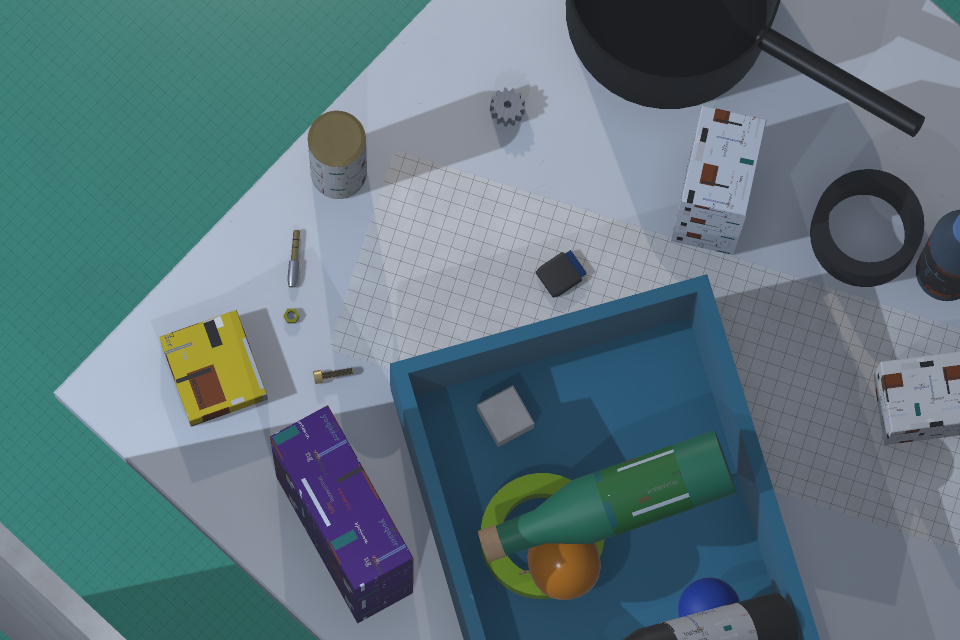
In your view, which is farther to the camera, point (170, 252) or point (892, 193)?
point (170, 252)

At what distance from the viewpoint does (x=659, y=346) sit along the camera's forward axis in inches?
161.50

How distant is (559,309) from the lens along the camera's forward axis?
411.1cm

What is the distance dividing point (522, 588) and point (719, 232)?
14.73 inches

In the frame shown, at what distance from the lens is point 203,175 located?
4.90m

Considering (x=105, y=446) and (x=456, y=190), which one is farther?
(x=105, y=446)

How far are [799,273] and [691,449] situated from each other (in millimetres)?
275

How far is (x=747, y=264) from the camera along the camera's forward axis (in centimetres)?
412.3

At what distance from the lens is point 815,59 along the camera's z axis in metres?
4.04

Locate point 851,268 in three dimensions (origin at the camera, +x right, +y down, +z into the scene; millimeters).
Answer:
(344, -48, 4075)

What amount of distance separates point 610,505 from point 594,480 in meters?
0.03

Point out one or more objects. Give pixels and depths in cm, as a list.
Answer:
- box [718, 180]: 397.2 cm
- bottle [619, 498]: 392.4 cm

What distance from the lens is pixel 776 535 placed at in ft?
12.95

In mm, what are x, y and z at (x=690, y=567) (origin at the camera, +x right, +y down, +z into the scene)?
(194, 228, 4060)

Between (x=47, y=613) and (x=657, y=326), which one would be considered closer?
(x=47, y=613)

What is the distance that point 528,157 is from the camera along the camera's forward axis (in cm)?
414.1

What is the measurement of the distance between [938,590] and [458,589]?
461 mm

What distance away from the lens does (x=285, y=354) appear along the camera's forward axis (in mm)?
4098
